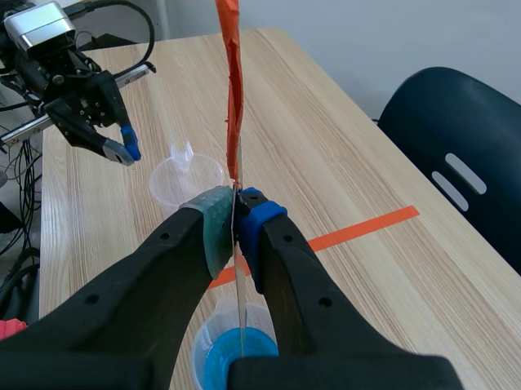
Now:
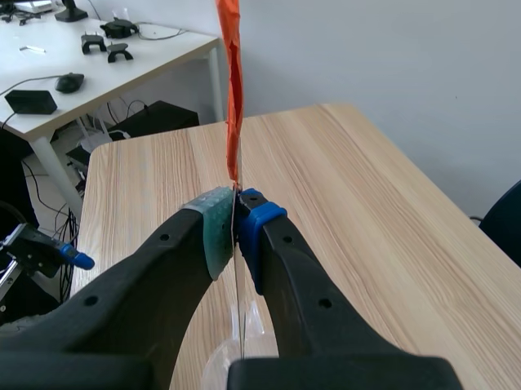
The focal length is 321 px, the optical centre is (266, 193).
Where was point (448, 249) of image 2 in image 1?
[342, 129]
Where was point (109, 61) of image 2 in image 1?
out of view
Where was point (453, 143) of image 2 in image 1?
[372, 70]
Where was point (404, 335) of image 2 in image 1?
[301, 178]
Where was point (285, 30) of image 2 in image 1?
out of view
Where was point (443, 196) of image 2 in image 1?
[345, 96]
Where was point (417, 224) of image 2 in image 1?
[322, 114]
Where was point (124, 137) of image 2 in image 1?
hidden
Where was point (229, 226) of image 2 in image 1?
on the gripper
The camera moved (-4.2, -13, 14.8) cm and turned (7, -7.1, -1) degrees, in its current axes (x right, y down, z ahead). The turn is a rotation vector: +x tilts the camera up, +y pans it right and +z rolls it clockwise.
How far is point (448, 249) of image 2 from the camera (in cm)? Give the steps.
In image 1: (342, 129)
Lens distortion: small
With the camera's turn undone = (342, 129) rotated by (-7, 7.1, 1) degrees = (385, 169)
Disparity in y = 169 - 249 = -80 px
Pixels from centre = 169 - 193 = -24 px
Depth = (focal length × move down - pixels from centre × move ahead) / disparity = (321 × (-13) - (-24) × 14.8) / (-80) = (-4173 - (-355.2)) / (-80) = -3817.8 / (-80) = 47.7 cm
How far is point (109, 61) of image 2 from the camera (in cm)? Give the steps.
In image 1: out of view, so can't triangulate
Depth by eye ≈ 99.4 cm
